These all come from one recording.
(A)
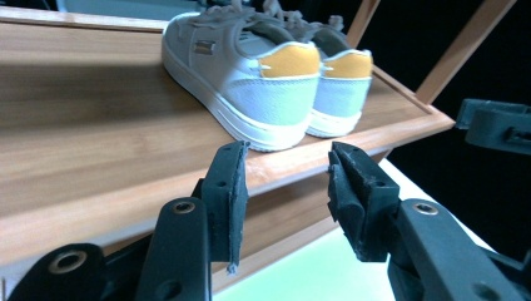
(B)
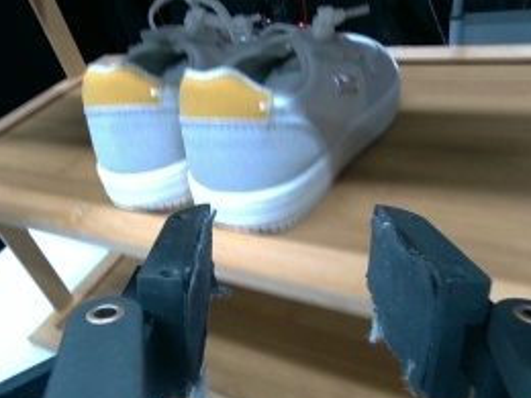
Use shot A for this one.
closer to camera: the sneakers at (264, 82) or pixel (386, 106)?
the sneakers at (264, 82)
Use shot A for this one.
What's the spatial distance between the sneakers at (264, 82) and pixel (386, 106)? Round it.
8 in
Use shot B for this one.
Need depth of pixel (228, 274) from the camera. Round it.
7 in
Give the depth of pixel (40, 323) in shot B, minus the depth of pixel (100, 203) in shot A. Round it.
12 in
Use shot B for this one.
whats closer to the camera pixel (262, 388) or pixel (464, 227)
pixel (464, 227)
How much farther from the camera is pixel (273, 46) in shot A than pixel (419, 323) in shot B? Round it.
5 in
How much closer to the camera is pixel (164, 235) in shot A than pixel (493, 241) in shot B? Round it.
4 in
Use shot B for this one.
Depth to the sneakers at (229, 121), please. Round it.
7 in
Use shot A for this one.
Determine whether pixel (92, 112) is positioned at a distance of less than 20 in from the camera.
yes
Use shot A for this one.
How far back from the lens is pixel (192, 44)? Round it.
8 in
